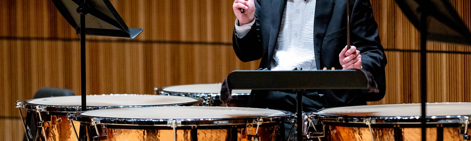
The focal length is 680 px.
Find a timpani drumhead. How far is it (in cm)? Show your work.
Position in the image: (183, 111)
Opposite edges: (80, 113), (285, 111)
Apparent span = √((285 − 80)² + (113 − 111)²) = 205 px
Actual span ≈ 70.8 cm
Distance = focal length × actual span / apparent span = 680 × 70.8 / 205 = 234.8 cm
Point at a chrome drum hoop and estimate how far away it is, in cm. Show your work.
Position in the image: (182, 121)
Opposite edges: (73, 119), (291, 118)
Apparent span = √((291 − 73)² + (119 − 118)²) = 218 px
Actual span ≈ 69.2 cm
Distance = focal length × actual span / apparent span = 680 × 69.2 / 218 = 215.9 cm
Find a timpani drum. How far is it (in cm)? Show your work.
Position in the image: (207, 93)
Opposite edges: (155, 89), (247, 98)
Apparent span = √((247 − 155)² + (98 − 89)²) = 92 px
Actual span ≈ 45.3 cm
Distance = focal length × actual span / apparent span = 680 × 45.3 / 92 = 334.8 cm
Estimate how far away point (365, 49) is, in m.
2.84
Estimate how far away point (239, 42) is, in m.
2.92
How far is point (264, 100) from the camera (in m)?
2.89
